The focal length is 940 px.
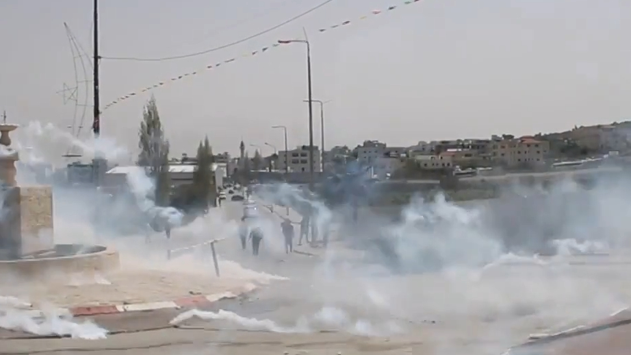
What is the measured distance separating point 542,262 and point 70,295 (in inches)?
472

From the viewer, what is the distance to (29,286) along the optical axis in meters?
16.2

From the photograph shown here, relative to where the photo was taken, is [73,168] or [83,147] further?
[73,168]

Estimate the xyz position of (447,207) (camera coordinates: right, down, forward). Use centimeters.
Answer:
(433, 98, 3082)

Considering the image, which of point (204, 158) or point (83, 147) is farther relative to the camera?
point (204, 158)

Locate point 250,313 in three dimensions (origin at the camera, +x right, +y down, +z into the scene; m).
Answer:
(-0.99, 2.06, 14.22)

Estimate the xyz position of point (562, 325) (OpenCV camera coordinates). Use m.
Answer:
(3.20, 1.92, 11.99)

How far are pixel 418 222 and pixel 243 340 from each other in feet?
60.6

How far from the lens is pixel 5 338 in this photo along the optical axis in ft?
39.8

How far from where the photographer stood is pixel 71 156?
2176cm

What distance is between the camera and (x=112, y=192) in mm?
38876

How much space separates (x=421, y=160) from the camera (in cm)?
6705

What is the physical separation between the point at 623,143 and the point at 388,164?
68.9 feet

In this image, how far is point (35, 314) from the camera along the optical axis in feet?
45.2

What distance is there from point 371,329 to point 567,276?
28.2 ft

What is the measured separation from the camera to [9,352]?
10.9 m

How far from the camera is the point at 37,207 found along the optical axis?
738 inches

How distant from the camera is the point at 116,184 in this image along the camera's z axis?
44044 millimetres

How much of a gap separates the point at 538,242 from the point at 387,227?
4.77 m

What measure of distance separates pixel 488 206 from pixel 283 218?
22.3ft
